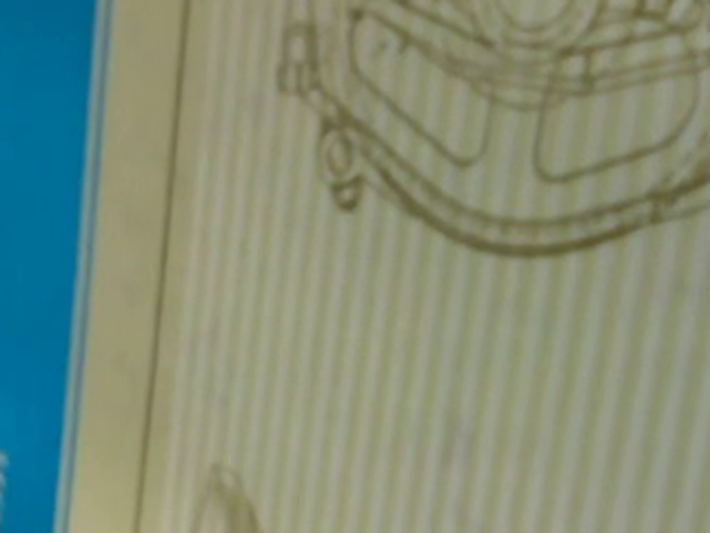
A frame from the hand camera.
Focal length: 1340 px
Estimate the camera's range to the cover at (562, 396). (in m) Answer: 0.126
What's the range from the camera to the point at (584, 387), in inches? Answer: 4.9
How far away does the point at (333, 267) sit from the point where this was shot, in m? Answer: 0.144
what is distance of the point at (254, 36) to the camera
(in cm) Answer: 15.1
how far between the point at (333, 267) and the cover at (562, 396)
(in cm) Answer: 3.1
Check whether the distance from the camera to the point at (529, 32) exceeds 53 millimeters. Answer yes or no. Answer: Yes
